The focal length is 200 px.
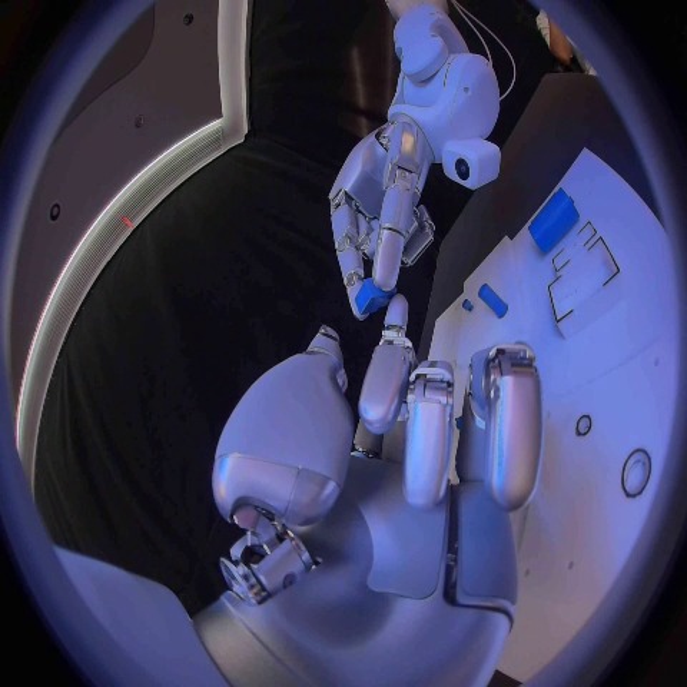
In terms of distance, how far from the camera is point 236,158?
1.054 meters

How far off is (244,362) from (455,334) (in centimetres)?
69.6

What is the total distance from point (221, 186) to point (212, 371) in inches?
38.74

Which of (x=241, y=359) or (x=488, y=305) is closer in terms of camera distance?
(x=488, y=305)

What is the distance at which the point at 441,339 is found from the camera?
0.336 m

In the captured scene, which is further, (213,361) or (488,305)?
(213,361)

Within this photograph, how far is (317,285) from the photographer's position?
828 mm

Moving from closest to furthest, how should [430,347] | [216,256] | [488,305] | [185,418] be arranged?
[488,305]
[430,347]
[185,418]
[216,256]

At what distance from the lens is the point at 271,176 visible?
1.003 meters

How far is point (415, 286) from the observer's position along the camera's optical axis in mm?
924

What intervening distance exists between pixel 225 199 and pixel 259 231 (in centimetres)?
36.8

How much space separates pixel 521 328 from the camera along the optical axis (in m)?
0.154

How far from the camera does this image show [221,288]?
0.747 meters

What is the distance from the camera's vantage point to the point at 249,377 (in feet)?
2.206

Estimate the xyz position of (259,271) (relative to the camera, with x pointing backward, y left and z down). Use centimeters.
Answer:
(-80.3, 38.9, -26.1)

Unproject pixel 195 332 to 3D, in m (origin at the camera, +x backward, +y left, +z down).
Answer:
(-0.670, 0.630, -0.037)

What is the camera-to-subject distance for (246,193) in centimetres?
93.9

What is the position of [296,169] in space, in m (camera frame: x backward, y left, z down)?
(-1.038, 0.316, -0.895)

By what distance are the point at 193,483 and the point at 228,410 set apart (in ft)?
0.889

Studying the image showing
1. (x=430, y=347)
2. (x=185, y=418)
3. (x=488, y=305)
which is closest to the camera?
(x=488, y=305)

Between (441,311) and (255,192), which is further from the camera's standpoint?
(255,192)

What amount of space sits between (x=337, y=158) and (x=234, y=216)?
0.692 meters

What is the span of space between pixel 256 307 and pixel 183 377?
38.4 cm
